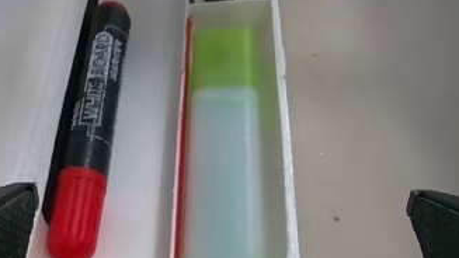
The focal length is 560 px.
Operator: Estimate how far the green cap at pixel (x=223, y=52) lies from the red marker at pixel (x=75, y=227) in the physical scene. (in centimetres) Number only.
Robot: 9.4
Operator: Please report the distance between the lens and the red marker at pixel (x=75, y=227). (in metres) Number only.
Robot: 0.179
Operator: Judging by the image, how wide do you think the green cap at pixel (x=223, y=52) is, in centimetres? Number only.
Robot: 2.6
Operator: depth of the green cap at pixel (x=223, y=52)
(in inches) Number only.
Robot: 8.7
